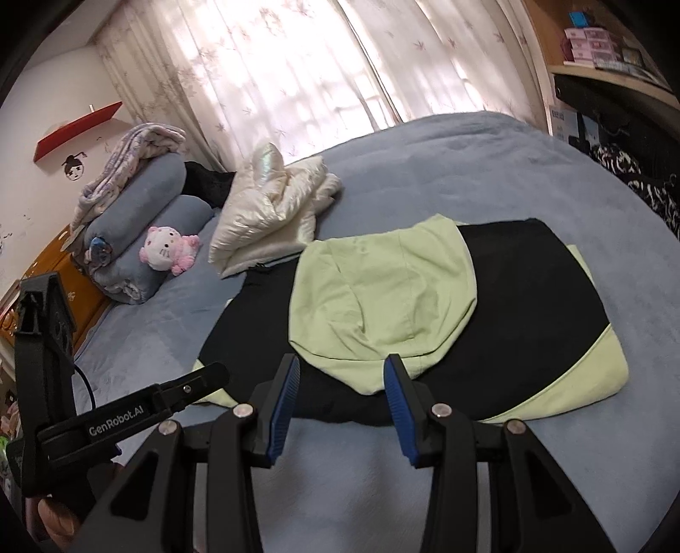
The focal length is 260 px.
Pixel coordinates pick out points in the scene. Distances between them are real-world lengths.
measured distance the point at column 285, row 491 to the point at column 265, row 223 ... 45.0 cm.
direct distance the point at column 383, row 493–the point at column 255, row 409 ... 17.6 cm.
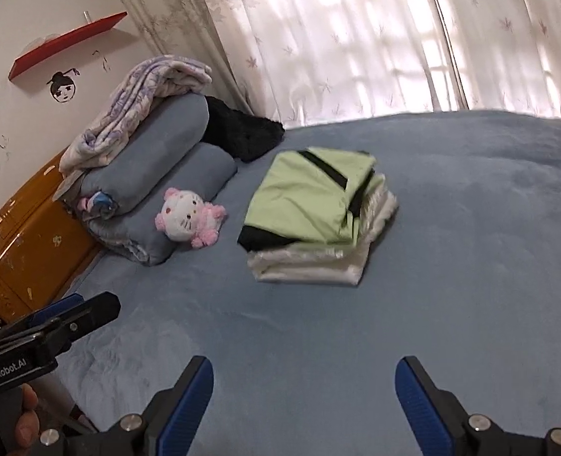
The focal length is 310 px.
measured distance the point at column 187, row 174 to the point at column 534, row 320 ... 114.1 cm.
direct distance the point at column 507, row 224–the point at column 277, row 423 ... 63.7 cm.
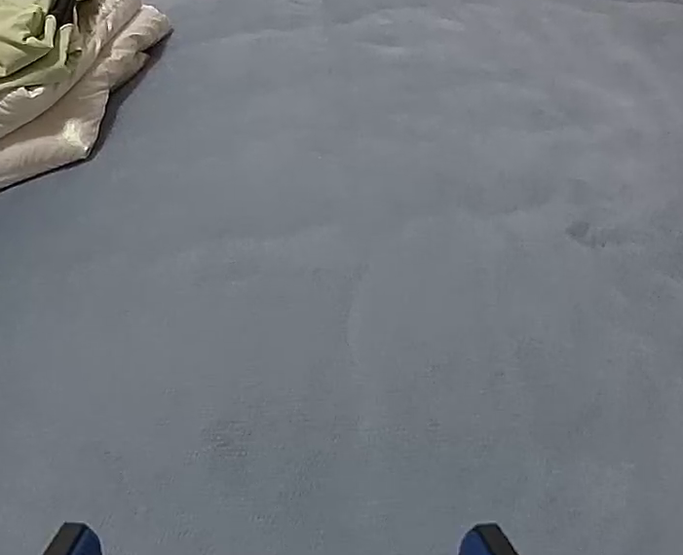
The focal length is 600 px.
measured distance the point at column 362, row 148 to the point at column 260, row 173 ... 7.8 cm.
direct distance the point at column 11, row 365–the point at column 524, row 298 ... 32.4 cm.
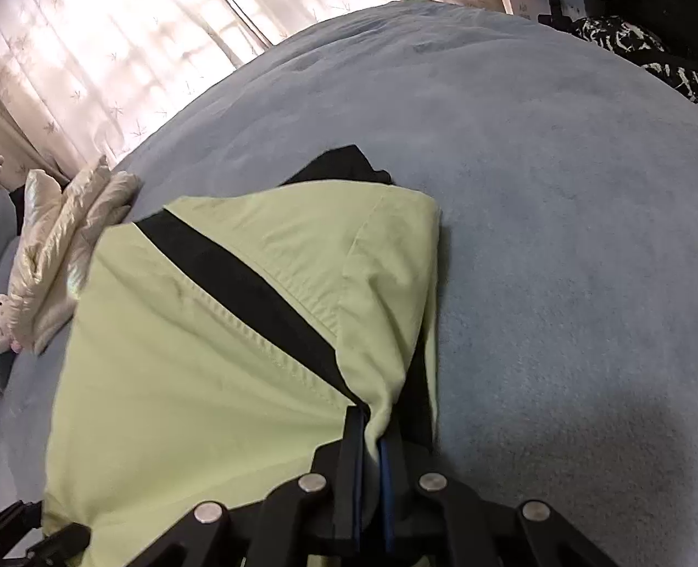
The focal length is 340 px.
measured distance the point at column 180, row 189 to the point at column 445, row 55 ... 36.5 cm.
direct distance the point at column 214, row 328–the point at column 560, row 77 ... 32.8 cm.
